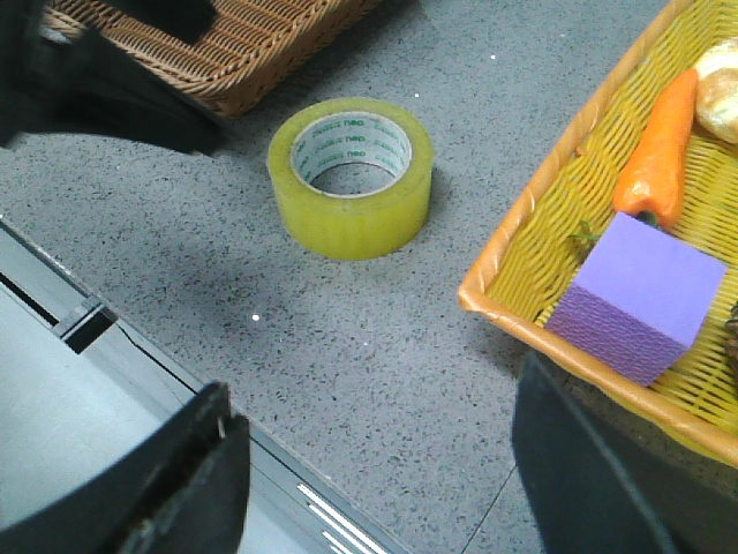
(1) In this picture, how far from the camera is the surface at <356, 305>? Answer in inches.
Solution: Maybe 14.4 inches.
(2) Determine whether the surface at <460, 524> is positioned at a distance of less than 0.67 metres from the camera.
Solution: Yes
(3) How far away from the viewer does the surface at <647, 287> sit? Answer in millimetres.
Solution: About 282 millimetres from the camera.
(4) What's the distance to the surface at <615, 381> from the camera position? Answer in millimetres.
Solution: Maybe 256 millimetres.
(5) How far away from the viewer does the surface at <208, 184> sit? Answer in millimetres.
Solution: 432 millimetres, roughly.
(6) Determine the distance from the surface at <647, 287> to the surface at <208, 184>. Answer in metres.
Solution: About 0.307 metres.
